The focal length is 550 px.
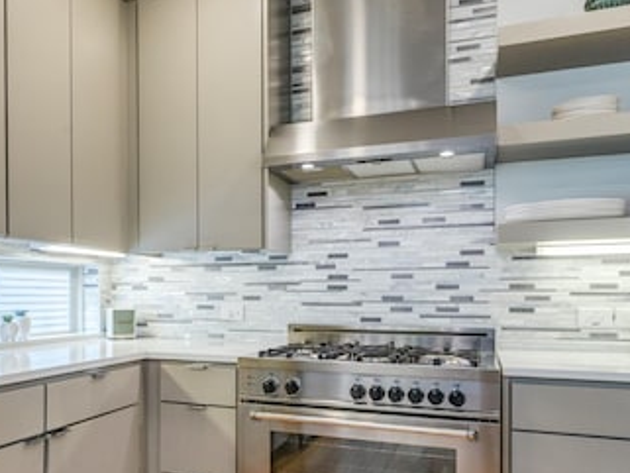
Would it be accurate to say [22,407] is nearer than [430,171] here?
Yes

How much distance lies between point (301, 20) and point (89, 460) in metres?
2.32

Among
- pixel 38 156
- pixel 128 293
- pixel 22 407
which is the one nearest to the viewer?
pixel 22 407

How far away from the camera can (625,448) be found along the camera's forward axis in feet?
5.99

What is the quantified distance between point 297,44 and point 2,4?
140 cm

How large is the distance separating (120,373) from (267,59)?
1549mm

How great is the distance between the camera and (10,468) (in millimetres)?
1537

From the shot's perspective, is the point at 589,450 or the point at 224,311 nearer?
the point at 589,450

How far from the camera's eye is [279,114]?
2.74 metres

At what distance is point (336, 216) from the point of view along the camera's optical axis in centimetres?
281

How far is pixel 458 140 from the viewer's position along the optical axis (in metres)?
2.28

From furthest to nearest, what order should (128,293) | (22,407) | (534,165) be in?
(128,293), (534,165), (22,407)

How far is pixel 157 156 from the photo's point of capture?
8.94 ft

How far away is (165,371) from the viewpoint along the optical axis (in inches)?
88.8

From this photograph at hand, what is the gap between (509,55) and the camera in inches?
94.6

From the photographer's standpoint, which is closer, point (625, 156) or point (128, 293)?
point (625, 156)

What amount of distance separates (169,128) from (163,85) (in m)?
0.22

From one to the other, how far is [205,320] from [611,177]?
77.6 inches

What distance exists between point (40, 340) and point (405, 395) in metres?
1.75

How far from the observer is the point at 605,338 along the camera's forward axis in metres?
2.43

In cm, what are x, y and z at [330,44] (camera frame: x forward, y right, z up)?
(261, 5, 84)

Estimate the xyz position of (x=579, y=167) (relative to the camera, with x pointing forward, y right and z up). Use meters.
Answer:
(2.52, 1.10, 0.27)

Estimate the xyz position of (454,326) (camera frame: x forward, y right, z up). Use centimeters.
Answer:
(259, 63, -42)
